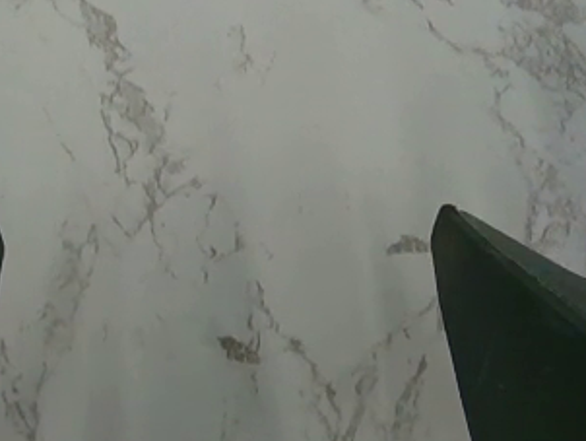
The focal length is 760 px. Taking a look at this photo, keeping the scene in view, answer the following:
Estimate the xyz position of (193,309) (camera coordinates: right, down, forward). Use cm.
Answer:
(-2.9, 2.5, 22.2)

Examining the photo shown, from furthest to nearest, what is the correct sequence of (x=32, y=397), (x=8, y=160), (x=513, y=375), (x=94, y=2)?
(x=94, y=2), (x=8, y=160), (x=32, y=397), (x=513, y=375)

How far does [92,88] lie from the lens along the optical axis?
0.241 metres

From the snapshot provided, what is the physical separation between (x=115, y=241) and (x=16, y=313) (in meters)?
0.035

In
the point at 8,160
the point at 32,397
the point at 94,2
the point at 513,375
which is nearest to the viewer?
the point at 513,375

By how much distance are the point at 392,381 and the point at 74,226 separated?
0.338ft

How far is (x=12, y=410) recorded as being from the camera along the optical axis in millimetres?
204

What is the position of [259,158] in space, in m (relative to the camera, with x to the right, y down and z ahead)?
(-0.011, -0.020, 0.243)

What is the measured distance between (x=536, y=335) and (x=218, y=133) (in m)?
0.154

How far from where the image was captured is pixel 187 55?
0.252m

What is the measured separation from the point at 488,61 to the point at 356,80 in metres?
0.050

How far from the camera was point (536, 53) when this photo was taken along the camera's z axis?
0.277 m

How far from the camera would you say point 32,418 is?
0.669 ft

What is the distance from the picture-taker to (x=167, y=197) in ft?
0.764

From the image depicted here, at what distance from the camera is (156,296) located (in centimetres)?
22.1

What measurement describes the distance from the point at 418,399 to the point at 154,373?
75 millimetres

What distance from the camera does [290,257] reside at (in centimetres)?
23.3

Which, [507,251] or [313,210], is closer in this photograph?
[507,251]

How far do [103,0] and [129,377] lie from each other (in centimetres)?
12.8

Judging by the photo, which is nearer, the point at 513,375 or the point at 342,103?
the point at 513,375

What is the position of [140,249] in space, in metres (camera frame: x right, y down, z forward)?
(-0.046, 0.008, 0.226)

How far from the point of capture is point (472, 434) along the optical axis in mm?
136

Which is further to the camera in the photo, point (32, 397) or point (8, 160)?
point (8, 160)
